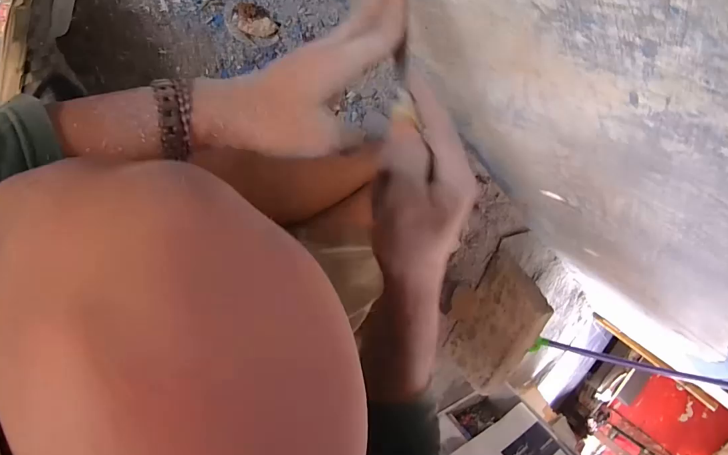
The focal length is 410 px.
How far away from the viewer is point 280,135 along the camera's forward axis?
22.3cm

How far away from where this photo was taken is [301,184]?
399 millimetres

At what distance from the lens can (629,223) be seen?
48.0cm

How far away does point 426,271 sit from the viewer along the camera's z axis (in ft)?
0.83

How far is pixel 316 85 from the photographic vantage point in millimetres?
230

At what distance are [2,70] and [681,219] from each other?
0.66 m

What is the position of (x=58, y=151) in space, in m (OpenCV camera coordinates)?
(-0.152, -0.036, 0.163)

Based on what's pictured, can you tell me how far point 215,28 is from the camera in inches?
14.98

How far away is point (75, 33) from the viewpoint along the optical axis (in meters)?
0.30

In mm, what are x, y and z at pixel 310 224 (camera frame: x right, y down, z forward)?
(-57, -3, 441)

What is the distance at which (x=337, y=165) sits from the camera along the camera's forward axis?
1.318 ft

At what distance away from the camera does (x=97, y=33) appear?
313 mm

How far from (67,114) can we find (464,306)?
995 mm

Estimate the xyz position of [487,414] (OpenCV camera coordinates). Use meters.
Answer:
(0.495, 0.728, 1.442)

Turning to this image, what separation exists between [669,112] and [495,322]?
31.82 inches
